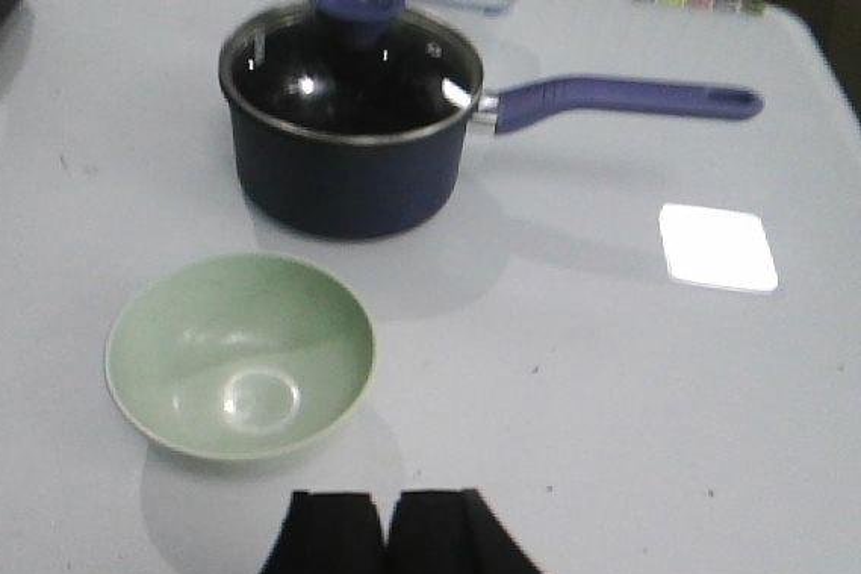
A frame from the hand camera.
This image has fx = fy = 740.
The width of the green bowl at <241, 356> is 13.6 cm.
